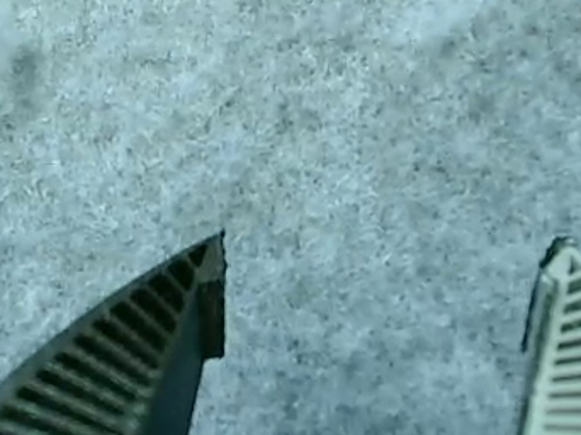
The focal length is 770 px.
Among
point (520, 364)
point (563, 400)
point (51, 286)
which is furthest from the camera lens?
point (51, 286)

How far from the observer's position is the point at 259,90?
0.499 ft

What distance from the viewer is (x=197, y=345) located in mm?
115

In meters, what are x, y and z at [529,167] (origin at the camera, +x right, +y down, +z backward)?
(0.043, -0.009, -0.139)

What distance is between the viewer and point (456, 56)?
5.65 inches

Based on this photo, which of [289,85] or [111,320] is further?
[289,85]

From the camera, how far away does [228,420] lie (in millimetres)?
148

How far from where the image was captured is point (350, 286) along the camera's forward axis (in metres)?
0.144

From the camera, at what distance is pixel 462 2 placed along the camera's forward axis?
14.4 cm

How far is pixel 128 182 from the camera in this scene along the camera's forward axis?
0.157m

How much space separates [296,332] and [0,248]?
6.7 centimetres

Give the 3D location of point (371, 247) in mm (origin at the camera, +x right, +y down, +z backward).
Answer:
(15, 5, -144)

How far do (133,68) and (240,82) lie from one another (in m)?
0.025

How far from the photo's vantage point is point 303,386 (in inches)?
5.70

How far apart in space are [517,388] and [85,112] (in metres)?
0.101

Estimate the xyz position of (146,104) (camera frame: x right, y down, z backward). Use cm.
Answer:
(-3.0, -2.4, -15.8)

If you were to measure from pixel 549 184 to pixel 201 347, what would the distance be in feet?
0.223

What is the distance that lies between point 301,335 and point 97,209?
5.0cm

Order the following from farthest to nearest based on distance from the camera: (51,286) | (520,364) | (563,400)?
1. (51,286)
2. (520,364)
3. (563,400)

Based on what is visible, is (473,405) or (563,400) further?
(473,405)

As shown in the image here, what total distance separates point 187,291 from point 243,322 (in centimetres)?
3.8

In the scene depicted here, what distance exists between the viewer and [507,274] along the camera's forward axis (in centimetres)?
13.8

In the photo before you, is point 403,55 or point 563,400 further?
point 403,55
